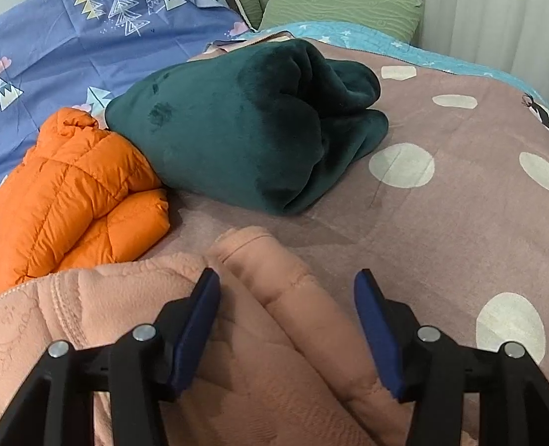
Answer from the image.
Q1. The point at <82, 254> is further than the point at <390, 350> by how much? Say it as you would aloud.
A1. Sixteen centimetres

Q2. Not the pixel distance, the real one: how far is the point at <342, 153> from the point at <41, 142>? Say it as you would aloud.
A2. Thirty-nine centimetres

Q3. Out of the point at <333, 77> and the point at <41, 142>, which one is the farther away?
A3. The point at <41, 142>

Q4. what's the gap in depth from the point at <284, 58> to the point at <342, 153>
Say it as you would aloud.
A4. Eight centimetres

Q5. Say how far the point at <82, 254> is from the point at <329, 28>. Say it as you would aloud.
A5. Seventy-six centimetres

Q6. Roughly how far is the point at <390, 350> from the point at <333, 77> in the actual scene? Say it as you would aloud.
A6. Twenty-four centimetres

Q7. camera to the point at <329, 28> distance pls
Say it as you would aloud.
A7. Sixty-seven centimetres

